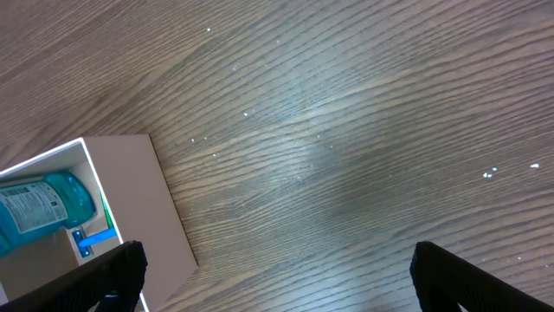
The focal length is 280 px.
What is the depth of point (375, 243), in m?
0.319
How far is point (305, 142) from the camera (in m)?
0.323
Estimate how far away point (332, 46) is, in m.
0.307
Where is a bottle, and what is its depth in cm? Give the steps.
Position in the image: (47, 204)
Edge pixels: (26, 178), (48, 234)
Span in the image = sqrt((48 - 26)^2 + (234 - 178)^2) = 60 px
Actual span ≈ 7.3 cm
Depth = focal length * actual span / span in the image = 280 * 7.3 / 60 = 34.1 cm
